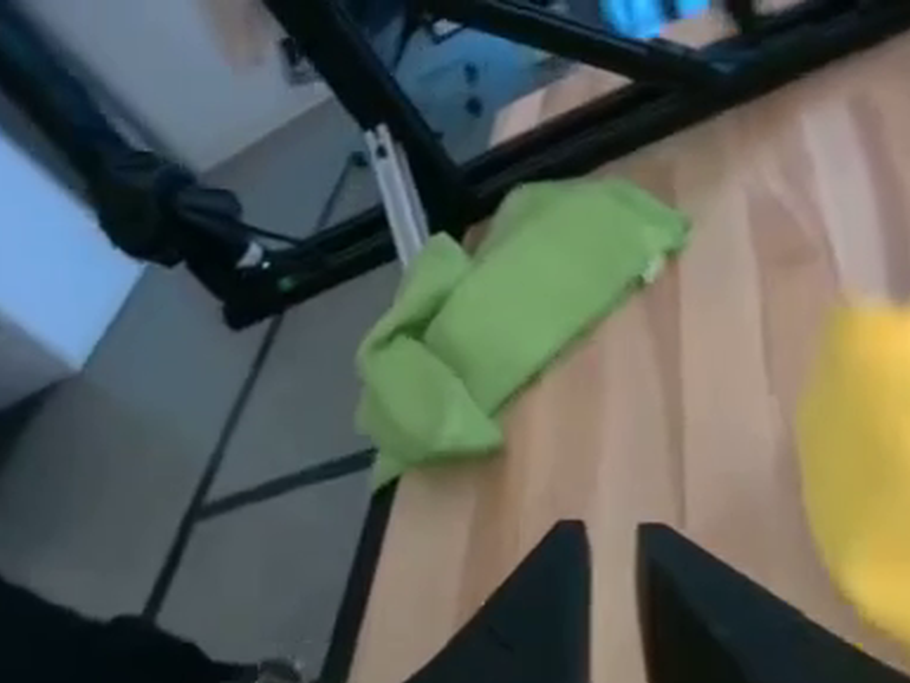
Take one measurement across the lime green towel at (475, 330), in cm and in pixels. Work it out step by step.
Physical span ≈ 24.1 cm
Edge pixels: (373, 444), (613, 179)
Span in the image = √((613 - 373)² + (444 - 179)²) = 358 px
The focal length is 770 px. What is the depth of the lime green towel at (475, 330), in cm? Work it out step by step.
Depth = focal length × physical span / span in the image = 770 × 24.1 / 358 = 51.8 cm
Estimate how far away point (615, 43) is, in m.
0.517
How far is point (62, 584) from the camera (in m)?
2.385
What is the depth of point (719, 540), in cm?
33.5
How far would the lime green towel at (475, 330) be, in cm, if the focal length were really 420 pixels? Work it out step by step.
Depth = focal length × physical span / span in the image = 420 × 24.1 / 358 = 28.3 cm
